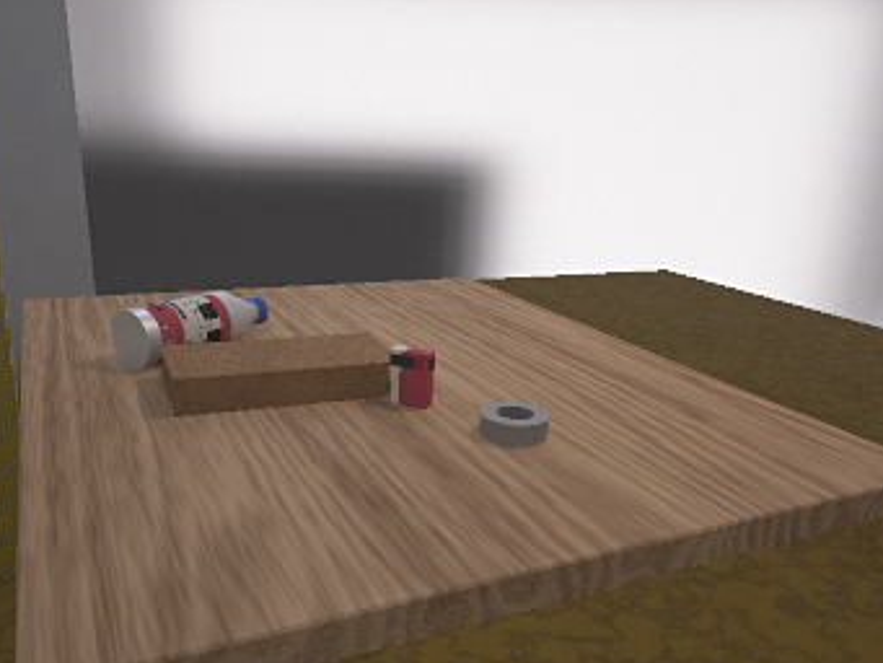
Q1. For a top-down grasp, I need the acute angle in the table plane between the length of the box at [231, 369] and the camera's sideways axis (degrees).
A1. 24

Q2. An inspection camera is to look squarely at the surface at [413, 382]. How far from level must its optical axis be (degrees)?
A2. 1

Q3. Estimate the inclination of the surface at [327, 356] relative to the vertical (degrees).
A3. 88

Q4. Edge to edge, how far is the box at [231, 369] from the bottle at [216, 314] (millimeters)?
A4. 17

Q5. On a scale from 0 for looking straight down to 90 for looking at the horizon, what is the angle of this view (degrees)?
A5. 75

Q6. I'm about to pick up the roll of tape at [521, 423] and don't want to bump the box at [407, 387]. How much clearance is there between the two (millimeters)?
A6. 59

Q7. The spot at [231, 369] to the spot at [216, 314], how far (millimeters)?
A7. 156

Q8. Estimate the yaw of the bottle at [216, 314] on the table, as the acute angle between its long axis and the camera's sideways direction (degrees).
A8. 57

